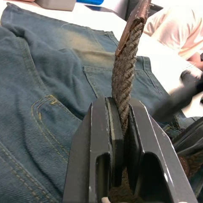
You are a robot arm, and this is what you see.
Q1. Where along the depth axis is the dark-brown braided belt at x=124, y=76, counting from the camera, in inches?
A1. Approx. 2.9 in

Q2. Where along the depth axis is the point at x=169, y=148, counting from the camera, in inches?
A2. Approx. 2.4 in

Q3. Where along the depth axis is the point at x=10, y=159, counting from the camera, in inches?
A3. Approx. 5.3 in

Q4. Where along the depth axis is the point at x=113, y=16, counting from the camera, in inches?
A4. Approx. 29.7 in

